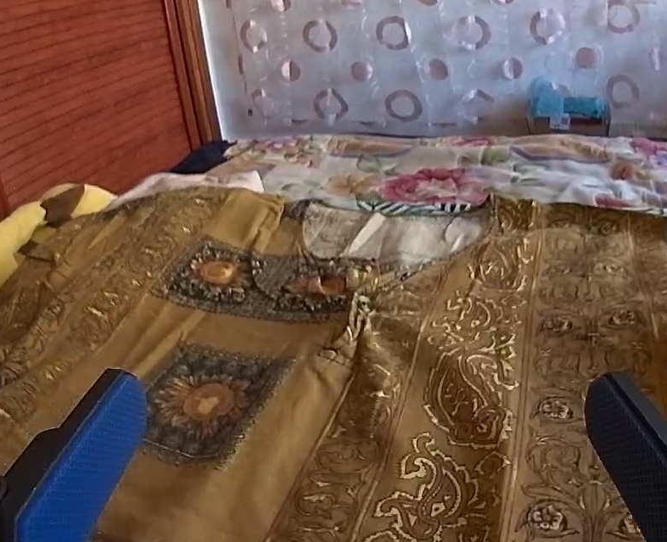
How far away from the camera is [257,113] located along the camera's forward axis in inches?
93.64

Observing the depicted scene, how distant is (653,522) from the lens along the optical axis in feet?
0.242

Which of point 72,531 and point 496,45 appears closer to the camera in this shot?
point 72,531

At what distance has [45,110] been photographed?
0.924 m

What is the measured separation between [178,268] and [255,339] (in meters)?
0.127

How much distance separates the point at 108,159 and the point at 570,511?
1166mm

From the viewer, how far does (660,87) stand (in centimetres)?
168.8

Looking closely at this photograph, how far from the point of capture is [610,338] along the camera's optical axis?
0.316 meters

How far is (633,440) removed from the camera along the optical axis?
0.085 metres

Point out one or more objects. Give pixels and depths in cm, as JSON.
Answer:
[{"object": "gold patterned shirt", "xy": [438, 411], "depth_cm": 29.3}]

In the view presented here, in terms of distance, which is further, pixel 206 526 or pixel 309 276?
pixel 309 276

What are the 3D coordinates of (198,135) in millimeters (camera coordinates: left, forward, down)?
(397, 1475, -386)

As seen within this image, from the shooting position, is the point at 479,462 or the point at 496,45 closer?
the point at 479,462

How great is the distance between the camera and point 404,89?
6.881 feet

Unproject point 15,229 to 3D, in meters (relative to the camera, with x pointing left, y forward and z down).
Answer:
(0.445, 0.646, -0.048)

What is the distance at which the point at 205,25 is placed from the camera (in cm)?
220.9

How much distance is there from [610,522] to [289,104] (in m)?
2.296

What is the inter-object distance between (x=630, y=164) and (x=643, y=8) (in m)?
0.911
